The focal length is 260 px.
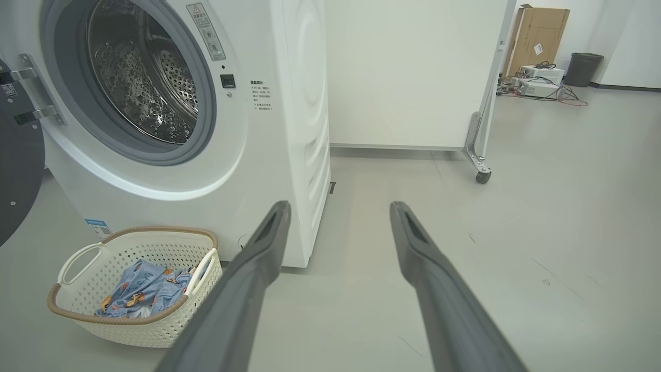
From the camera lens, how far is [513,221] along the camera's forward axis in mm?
779

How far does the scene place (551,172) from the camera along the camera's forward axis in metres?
1.019

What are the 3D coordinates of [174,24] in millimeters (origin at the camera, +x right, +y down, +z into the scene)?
(-233, -268, 367)

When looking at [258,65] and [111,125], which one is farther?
[111,125]

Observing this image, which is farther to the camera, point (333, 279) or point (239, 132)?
point (333, 279)

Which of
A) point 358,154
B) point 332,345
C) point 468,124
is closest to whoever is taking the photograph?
point 332,345

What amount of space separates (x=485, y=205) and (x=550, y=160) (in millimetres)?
568

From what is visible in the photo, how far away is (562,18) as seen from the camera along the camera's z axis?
215.0cm

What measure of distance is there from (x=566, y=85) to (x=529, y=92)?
713 millimetres

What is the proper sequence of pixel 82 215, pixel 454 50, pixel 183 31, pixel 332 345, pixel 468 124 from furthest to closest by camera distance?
pixel 468 124 > pixel 454 50 > pixel 82 215 > pixel 332 345 > pixel 183 31

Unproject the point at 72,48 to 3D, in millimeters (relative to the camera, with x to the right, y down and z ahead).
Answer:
(-489, -293, 447)

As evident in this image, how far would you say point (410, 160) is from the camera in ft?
3.752

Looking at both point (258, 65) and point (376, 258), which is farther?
point (376, 258)

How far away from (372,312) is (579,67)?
313.4 centimetres

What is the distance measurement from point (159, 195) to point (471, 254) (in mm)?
784

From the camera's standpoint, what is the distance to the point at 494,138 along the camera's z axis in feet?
4.389

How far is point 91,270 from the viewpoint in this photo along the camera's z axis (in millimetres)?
522

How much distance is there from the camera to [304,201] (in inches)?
22.74

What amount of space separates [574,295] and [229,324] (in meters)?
0.790

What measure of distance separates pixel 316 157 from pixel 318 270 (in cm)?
30.5

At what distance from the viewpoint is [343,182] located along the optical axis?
1.015m

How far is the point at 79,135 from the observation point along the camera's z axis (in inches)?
19.91

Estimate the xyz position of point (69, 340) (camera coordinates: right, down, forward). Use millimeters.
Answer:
(-561, 295, 509)
